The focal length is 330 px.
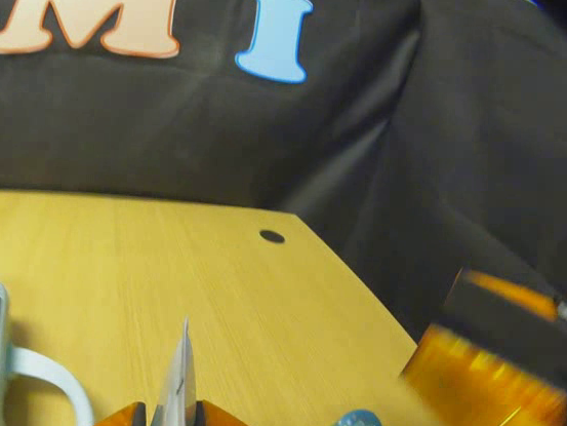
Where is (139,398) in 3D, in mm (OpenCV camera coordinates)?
(-118, 186, 225)

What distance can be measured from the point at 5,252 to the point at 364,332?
21.66 inches

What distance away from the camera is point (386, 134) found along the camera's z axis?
2.686 feet

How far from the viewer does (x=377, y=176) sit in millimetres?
858

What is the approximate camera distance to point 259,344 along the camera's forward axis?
0.362 metres

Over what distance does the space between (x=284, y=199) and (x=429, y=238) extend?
36.6 centimetres

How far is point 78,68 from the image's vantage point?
436mm

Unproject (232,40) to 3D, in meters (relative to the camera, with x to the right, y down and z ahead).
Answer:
(-0.062, -0.374, 0.544)

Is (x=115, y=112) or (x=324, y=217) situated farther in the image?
(x=324, y=217)

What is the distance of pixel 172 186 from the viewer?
0.635 meters

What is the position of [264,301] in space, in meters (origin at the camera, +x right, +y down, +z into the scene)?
(-0.024, 0.140, 0.448)

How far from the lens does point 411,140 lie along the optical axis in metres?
0.771

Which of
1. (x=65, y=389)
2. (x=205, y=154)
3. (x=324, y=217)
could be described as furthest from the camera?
(x=324, y=217)

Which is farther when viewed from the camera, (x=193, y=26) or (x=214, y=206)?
(x=214, y=206)

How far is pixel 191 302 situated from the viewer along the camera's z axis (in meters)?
0.386

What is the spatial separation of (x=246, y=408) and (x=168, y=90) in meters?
0.566

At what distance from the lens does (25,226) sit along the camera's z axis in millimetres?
398

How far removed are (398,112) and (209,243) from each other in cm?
62.6

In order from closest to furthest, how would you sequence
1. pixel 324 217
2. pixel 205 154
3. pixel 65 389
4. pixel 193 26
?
pixel 65 389 < pixel 193 26 < pixel 205 154 < pixel 324 217

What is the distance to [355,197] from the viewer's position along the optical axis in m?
0.869

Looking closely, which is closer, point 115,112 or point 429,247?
point 115,112

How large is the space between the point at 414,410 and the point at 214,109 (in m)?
0.650

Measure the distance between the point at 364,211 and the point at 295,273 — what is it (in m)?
0.398
